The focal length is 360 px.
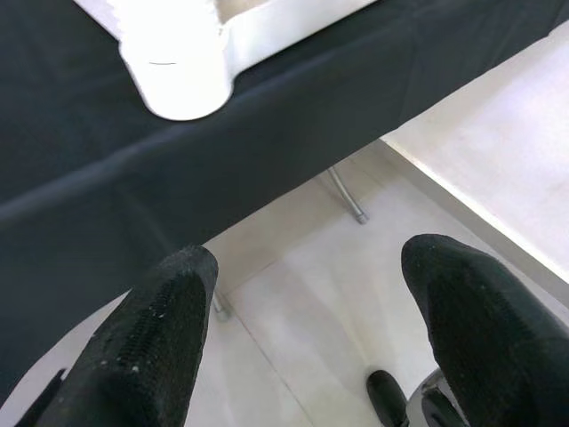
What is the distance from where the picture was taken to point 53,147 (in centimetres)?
19.5

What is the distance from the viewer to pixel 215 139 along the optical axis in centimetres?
22.5

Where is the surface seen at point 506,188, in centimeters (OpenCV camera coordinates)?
(53.1, -6.0, 86.7)

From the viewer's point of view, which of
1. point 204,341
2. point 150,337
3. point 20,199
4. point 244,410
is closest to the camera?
point 150,337

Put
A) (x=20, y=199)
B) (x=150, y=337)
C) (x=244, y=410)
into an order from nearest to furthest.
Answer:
(x=150, y=337) < (x=20, y=199) < (x=244, y=410)

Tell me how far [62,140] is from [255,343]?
0.77 m

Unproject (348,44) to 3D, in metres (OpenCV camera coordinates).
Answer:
(0.040, -0.109, 0.233)

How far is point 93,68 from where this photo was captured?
232mm

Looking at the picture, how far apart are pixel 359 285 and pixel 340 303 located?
0.07 m

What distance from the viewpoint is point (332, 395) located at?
31.84 inches

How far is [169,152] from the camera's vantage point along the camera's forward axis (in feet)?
0.70

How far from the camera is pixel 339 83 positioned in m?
0.25

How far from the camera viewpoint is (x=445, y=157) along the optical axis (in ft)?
3.22

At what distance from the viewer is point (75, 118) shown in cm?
20.8

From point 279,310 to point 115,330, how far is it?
0.89 meters

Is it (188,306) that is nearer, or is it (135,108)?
(188,306)

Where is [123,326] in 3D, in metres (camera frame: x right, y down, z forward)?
(-0.029, 0.020, 0.065)

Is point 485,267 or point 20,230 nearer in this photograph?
point 485,267

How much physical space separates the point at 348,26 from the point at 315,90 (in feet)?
0.16

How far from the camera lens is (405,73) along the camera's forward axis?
0.29 m

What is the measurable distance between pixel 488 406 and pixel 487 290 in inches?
0.80

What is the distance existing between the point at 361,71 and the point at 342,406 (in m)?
0.76
